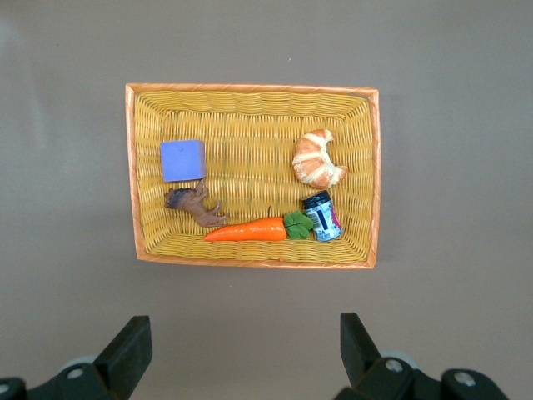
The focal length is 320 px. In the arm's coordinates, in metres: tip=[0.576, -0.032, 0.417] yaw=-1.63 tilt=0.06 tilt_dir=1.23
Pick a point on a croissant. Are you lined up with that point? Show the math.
Croissant: pixel (317, 157)
Going straight down, the gripper lands at: (272, 211)
Offset right in the image ≈ 0.074 m
Offset up in the image ≈ 0.092 m
Image right, in the arm's axes = (cos(yaw), sin(yaw)) = (cos(-1.63), sin(-1.63)) = (-0.059, -0.998)
Image up, in the arm's axes = (-sin(yaw), cos(yaw)) = (0.998, -0.059)
Move = offset right · image right + offset up · image up = 0.074 · (-0.059, -0.998) + 0.092 · (0.998, -0.059) = (0.087, -0.079) m
Goal = tip + move = (0.576, -0.032) + (0.087, -0.079) = (0.663, -0.111) m
Length of the move = √(0.087² + (-0.079)²) = 0.118 m
Lined up (within 0.02 m)? 0.118 ≥ 0.02, so no
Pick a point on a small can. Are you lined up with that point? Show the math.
Small can: pixel (322, 215)
Going straight down, the gripper lands at: (272, 211)
Offset right in the image ≈ 0.082 m
Offset up in the image ≈ -0.001 m
Image right, in the arm's axes = (cos(yaw), sin(yaw)) = (cos(-1.63), sin(-1.63)) = (-0.059, -0.998)
Image up, in the arm's axes = (-sin(yaw), cos(yaw)) = (0.998, -0.059)
Move = offset right · image right + offset up · image up = 0.082 · (-0.059, -0.998) + (-0.001) · (0.998, -0.059) = (-0.006, -0.082) m
Goal = tip + move = (0.576, -0.032) + (-0.006, -0.082) = (0.570, -0.114) m
Length of the move = √((-0.006)² + (-0.082)²) = 0.082 m
Lined up (within 0.02 m)? 0.082 ≥ 0.02, so no
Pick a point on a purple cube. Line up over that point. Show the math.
Purple cube: pixel (183, 159)
Going straight down, the gripper lands at: (272, 211)
Offset right in the image ≈ -0.138 m
Offset up in the image ≈ 0.091 m
Image right, in the arm's axes = (cos(yaw), sin(yaw)) = (cos(-1.63), sin(-1.63)) = (-0.059, -0.998)
Image up, in the arm's axes = (-sin(yaw), cos(yaw)) = (0.998, -0.059)
Move = offset right · image right + offset up · image up = -0.138 · (-0.059, -0.998) + 0.091 · (0.998, -0.059) = (0.099, 0.132) m
Goal = tip + move = (0.576, -0.032) + (0.099, 0.132) = (0.675, 0.100) m
Length of the move = √(0.099² + 0.132²) = 0.165 m
Lined up before the move (within 0.02 m)? 0.165 ≥ 0.02, so no
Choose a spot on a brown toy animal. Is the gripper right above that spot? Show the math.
Brown toy animal: pixel (194, 204)
Going straight down, the gripper lands at: (272, 211)
Offset right in the image ≈ -0.131 m
Offset up in the image ≈ 0.016 m
Image right, in the arm's axes = (cos(yaw), sin(yaw)) = (cos(-1.63), sin(-1.63)) = (-0.059, -0.998)
Image up, in the arm's axes = (-sin(yaw), cos(yaw)) = (0.998, -0.059)
Move = offset right · image right + offset up · image up = -0.131 · (-0.059, -0.998) + 0.016 · (0.998, -0.059) = (0.024, 0.130) m
Goal = tip + move = (0.576, -0.032) + (0.024, 0.130) = (0.600, 0.098) m
Length of the move = √(0.024² + 0.130²) = 0.132 m
Lined up (within 0.02 m)? 0.132 ≥ 0.02, so no
